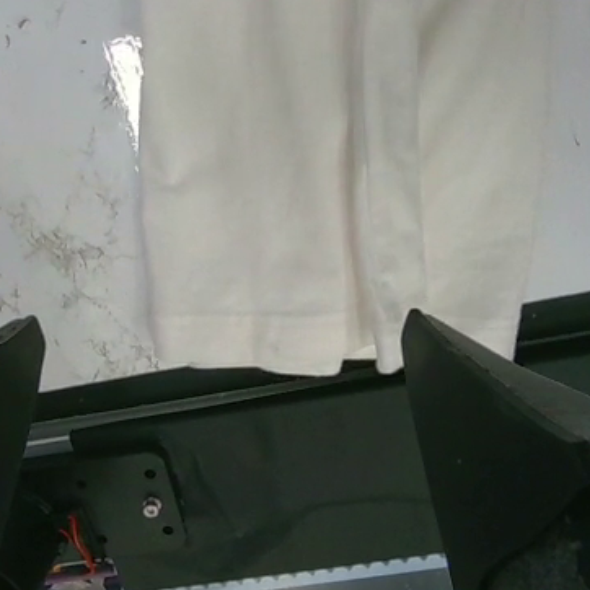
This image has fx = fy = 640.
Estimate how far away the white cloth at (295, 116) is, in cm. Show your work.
Actual size: about 18.3 cm
Edges: (142, 116), (545, 116)
Size in pixels = 545 - 142 = 403 px
Distance from the camera = focal length * actual size / size in pixels = 640 * 18.3 / 403 = 29.1 cm
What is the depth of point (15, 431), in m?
0.13
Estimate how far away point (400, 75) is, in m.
0.28
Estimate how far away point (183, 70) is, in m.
0.29
